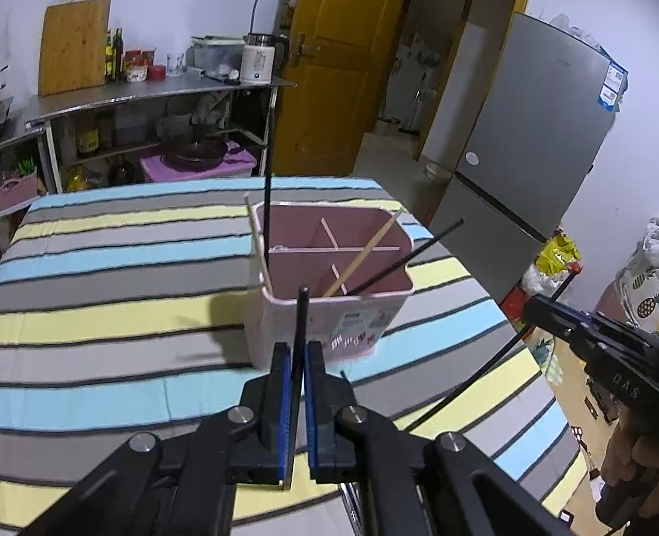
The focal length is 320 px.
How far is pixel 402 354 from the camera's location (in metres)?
0.37

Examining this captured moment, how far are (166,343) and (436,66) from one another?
4.40m

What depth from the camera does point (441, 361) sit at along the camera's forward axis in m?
0.37

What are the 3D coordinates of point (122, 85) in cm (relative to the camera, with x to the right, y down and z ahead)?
(-85.1, -78.7, 96.6)

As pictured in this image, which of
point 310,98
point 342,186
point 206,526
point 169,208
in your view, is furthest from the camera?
point 310,98

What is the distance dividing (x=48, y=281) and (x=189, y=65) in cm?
146.2

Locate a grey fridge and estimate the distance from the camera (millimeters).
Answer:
(531, 132), 918 millimeters

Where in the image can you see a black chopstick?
(300, 318)

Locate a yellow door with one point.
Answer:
(341, 43)

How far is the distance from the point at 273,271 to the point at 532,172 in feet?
3.71

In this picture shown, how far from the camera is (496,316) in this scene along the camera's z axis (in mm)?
452

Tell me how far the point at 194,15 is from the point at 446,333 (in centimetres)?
170.1

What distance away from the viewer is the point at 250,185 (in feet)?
1.91

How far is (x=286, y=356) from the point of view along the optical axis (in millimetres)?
110

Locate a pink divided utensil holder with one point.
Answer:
(366, 322)

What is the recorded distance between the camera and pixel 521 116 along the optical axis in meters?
0.92

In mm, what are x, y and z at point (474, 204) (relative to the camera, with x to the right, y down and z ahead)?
(602, -256, 1199)

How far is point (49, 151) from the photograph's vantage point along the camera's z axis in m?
0.72

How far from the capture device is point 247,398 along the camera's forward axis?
0.09m

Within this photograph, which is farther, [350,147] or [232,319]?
[350,147]

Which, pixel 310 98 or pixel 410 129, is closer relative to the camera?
pixel 310 98

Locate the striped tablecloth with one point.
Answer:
(103, 276)
